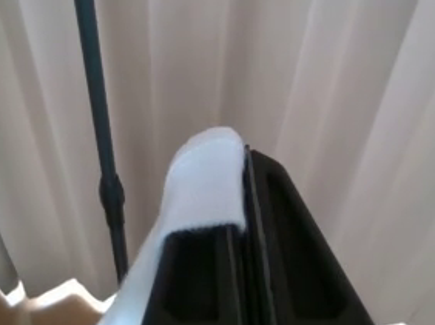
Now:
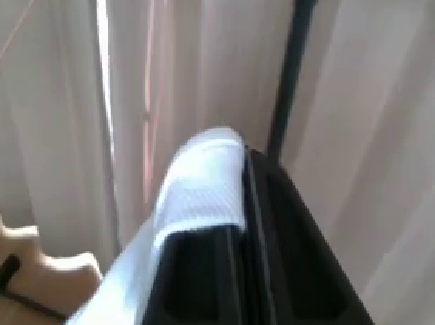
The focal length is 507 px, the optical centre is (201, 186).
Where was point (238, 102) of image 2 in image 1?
[83, 75]
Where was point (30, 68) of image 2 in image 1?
out of view
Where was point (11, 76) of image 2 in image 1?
out of view
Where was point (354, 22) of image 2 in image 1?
out of view
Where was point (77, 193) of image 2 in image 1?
out of view
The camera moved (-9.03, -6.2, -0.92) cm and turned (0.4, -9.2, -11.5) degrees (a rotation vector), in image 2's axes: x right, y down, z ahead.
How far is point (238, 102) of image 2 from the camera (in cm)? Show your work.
Match in image 1: (83, 75)
Lens distortion: small
With the camera's turn undone = (83, 75) rotated by (-0.4, 9.2, 11.5) degrees = (189, 68)
Parallax in x = 189 - 238 = -49 px
Pixels from centre = 189 - 201 = -12 px
Depth = (focal length · move right - pixels from centre · move ahead) / parallax = (507 · (-9.03) - (-12) · (-0.92)) / (-49) = (-4578.21 - 11.04) / (-49) = -4589.25 / (-49) = 93.7 cm
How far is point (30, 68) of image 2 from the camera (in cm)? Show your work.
Match in image 1: out of view, so can't triangulate
Depth by eye ≈ 106.7 cm
